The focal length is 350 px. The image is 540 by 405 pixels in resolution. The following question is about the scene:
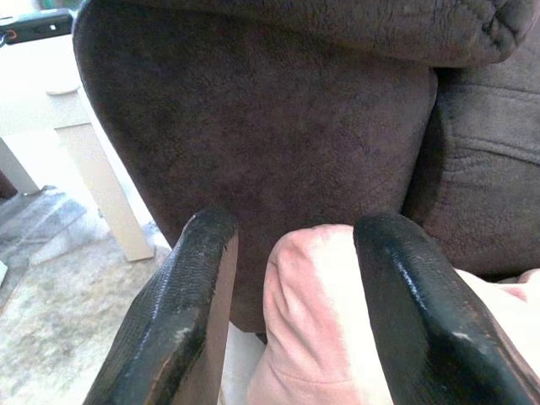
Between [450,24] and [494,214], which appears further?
[494,214]

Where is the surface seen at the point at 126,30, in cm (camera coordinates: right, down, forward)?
(-7.6, -9.0, 18.1)

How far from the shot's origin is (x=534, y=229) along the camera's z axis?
0.838 ft

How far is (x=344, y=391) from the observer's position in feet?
0.750

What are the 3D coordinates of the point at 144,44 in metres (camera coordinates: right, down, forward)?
(-0.068, -0.084, 0.185)

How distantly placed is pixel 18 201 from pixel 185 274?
97.2 centimetres

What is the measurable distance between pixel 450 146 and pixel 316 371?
7.14 inches

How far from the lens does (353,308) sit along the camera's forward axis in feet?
0.751

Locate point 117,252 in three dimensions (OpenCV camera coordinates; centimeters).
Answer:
(-31.0, 10.9, 69.2)

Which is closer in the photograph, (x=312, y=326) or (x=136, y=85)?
(x=136, y=85)

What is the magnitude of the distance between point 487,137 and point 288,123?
129 mm

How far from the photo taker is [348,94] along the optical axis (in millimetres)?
211

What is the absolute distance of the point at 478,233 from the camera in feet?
0.854

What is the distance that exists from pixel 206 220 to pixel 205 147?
15.4cm

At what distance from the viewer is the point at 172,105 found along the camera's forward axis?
21.1cm

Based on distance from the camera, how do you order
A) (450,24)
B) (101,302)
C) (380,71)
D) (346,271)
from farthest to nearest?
(101,302) → (346,271) → (380,71) → (450,24)

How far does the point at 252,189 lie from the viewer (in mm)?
260

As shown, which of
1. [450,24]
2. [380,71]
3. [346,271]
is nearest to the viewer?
[450,24]

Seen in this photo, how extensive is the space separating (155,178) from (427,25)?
0.660 feet

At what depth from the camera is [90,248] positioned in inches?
27.77

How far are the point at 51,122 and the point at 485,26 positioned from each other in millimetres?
468

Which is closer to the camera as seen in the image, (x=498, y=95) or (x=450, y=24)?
(x=450, y=24)

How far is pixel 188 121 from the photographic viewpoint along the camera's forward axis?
0.219 meters
